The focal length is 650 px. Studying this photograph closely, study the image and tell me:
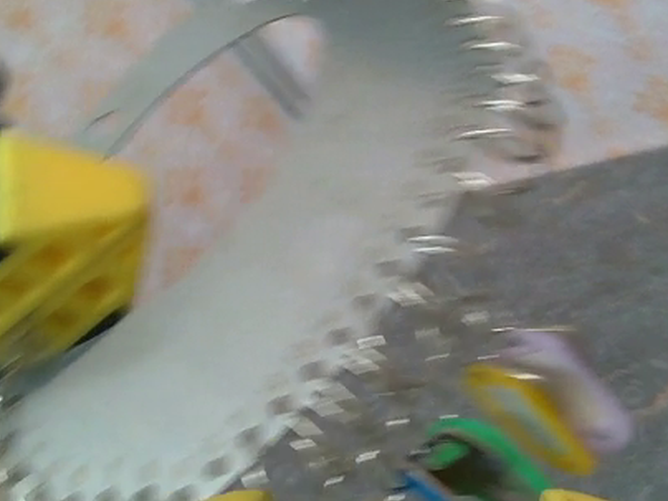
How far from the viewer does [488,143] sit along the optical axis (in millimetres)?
150

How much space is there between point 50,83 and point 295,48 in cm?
27.8

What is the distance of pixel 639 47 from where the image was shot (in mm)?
540

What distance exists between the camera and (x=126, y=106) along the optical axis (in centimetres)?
20.9

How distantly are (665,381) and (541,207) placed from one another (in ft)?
0.950

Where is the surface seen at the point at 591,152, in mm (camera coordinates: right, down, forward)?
(266, -101, 647)

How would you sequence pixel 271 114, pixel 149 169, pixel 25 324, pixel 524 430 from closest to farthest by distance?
pixel 524 430
pixel 25 324
pixel 149 169
pixel 271 114

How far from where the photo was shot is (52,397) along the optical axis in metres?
0.162

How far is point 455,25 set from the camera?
0.553ft

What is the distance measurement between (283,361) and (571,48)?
0.538 m

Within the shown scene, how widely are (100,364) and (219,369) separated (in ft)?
0.110

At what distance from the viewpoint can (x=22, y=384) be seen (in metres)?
0.170

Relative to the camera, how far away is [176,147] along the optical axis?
2.551 feet

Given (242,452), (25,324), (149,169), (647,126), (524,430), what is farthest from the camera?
(149,169)

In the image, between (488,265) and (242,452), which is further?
(488,265)

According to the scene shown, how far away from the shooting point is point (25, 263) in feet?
0.560

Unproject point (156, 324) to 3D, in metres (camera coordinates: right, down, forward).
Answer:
(-0.042, 0.018, 0.160)

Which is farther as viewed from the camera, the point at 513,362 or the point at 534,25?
the point at 534,25

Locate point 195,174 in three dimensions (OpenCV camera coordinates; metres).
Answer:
(-0.161, -0.089, 0.789)

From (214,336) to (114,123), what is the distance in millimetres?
90

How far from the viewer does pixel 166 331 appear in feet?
0.519

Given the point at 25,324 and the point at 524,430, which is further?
the point at 25,324
